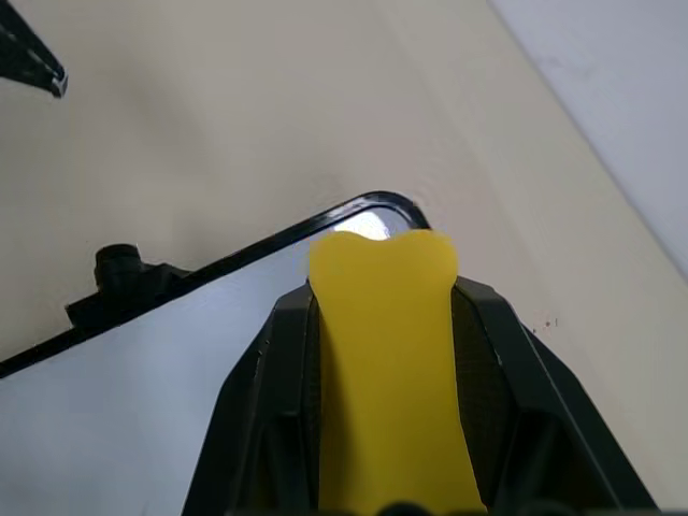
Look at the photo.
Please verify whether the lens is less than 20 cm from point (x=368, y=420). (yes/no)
Yes.
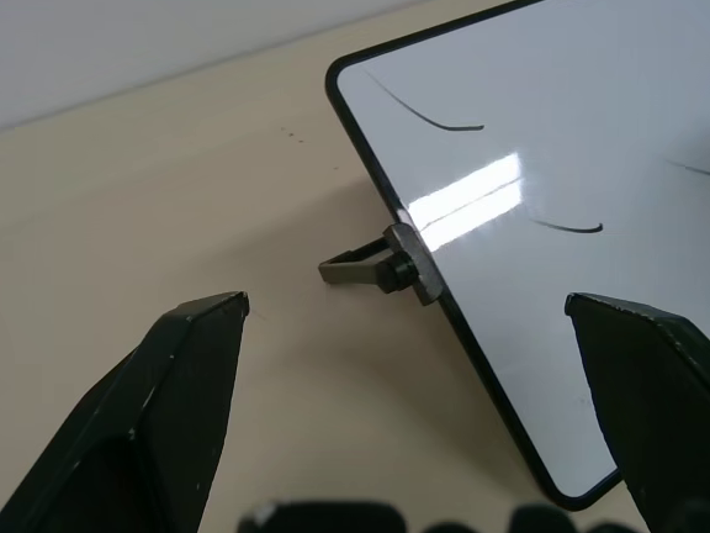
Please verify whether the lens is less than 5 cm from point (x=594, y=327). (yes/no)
No.
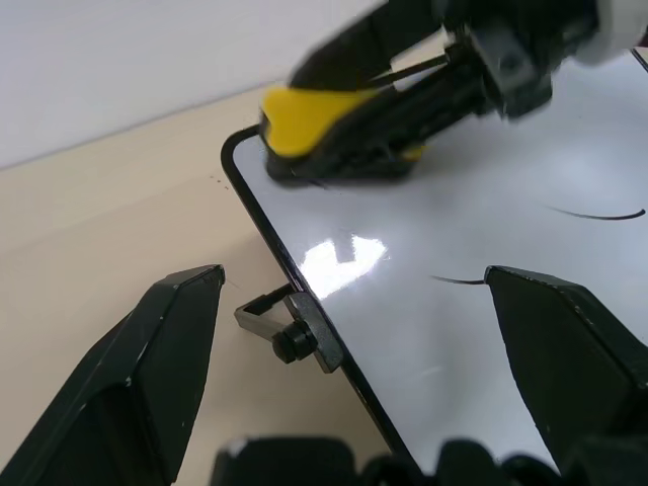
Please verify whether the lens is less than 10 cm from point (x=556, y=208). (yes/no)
No.
